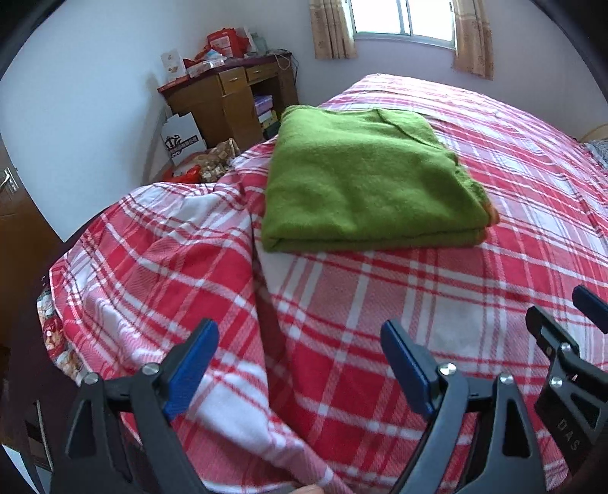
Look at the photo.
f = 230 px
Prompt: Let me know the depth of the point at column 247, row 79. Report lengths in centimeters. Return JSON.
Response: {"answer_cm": 131}

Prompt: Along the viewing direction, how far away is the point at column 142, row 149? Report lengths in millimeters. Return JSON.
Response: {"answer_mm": 1272}

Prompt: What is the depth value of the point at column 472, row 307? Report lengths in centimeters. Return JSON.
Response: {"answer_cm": 14}

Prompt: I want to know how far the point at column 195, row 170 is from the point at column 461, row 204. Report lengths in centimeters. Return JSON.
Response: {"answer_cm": 148}

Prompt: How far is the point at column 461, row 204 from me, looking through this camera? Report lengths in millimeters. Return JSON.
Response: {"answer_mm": 155}

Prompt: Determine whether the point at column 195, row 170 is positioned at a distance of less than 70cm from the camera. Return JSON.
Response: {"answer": false}

